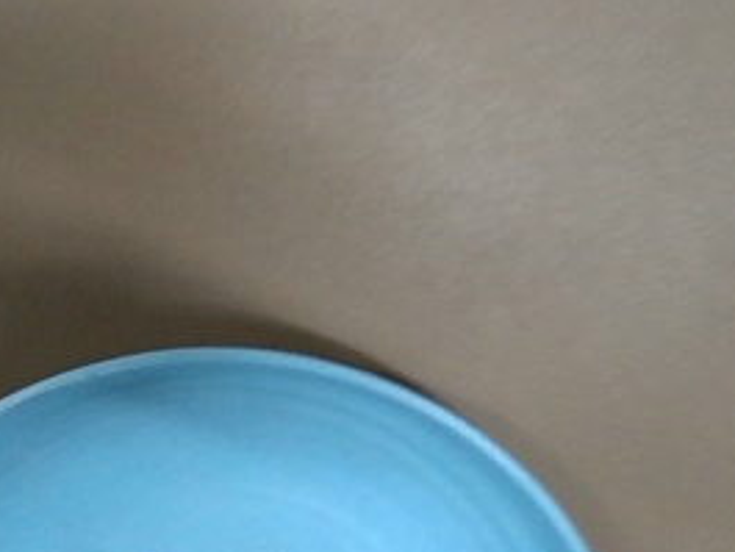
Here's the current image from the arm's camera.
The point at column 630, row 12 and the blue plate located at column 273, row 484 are 138 mm apart.
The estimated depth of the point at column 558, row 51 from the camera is 252 mm.
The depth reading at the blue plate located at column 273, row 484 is 257 mm.
